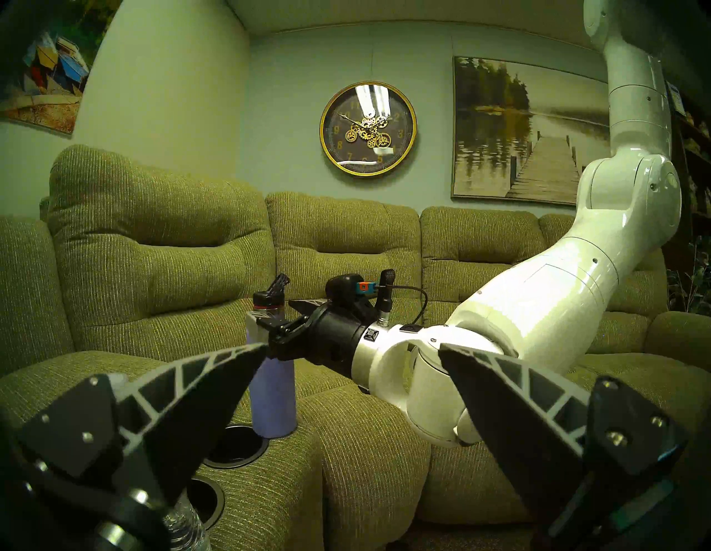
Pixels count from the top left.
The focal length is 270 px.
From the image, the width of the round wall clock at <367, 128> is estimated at 589 mm.
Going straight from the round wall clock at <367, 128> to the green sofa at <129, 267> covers 1488 mm.
